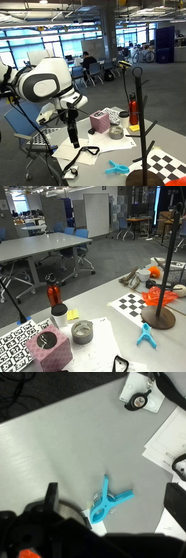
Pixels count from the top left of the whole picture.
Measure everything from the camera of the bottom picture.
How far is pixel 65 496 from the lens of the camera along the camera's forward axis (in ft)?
1.524

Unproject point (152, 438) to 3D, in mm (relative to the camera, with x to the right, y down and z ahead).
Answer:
(122, -55, 426)

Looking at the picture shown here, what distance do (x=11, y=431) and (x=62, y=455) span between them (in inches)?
4.64

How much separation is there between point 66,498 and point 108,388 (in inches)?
10.12

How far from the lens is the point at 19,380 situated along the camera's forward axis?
3.429ft

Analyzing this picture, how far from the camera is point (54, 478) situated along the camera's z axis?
44.7cm

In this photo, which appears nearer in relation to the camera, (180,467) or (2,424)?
(2,424)

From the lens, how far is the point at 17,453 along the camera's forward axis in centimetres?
41.9

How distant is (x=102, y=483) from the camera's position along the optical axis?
460 mm

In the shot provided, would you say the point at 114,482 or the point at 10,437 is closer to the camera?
the point at 10,437

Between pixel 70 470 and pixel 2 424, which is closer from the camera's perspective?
pixel 2 424

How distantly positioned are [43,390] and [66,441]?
78.4 cm

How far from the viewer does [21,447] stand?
0.415 meters

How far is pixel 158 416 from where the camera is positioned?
41.0 cm

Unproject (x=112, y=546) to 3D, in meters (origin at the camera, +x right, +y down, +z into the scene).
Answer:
(0.008, 0.032, 0.079)

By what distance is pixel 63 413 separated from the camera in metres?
0.396

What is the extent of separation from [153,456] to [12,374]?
0.943 meters
